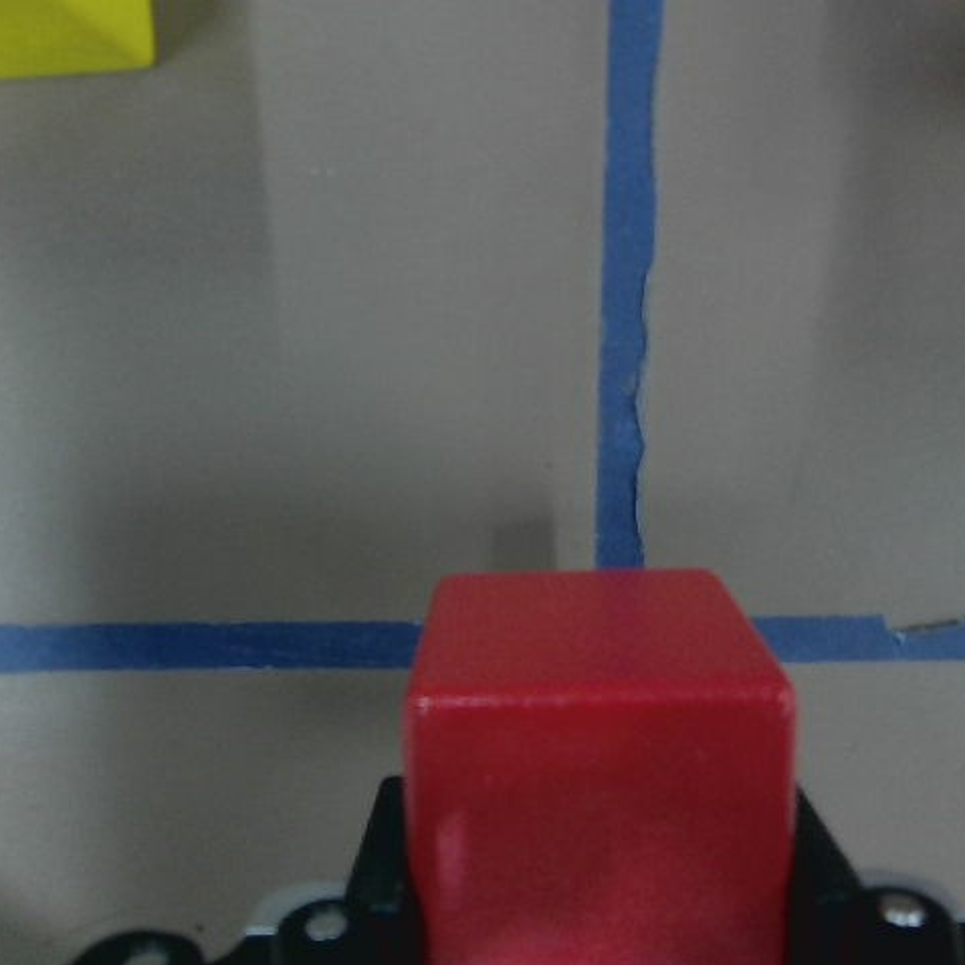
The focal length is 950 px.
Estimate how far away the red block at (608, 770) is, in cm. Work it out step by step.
Actual size ~ 4.9 cm
Endpoints: (406, 770), (792, 770)
Size in the image = 792 - 406 = 386 px
Distance from the camera = focal length * actual size / size in the image = 950 * 4.9 / 386 = 12.1 cm
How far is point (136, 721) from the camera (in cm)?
19.6
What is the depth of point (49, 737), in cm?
19.6
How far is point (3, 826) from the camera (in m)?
0.200
